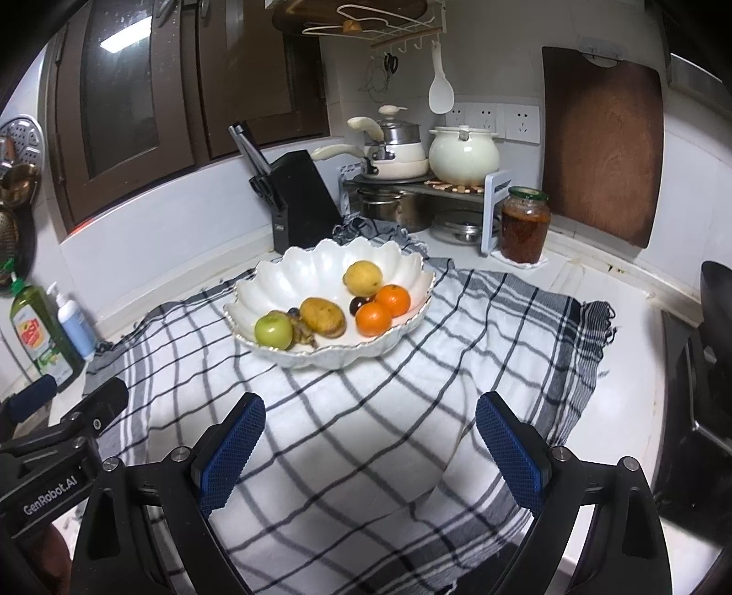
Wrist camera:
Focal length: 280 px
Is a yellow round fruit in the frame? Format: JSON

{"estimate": true}

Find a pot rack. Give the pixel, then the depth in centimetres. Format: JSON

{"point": [457, 192], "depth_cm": 50.8}

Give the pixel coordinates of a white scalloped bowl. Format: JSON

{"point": [330, 261]}

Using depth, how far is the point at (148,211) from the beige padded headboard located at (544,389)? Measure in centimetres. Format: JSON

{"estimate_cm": null}

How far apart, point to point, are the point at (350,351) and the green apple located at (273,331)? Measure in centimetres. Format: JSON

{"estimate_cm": 10.9}

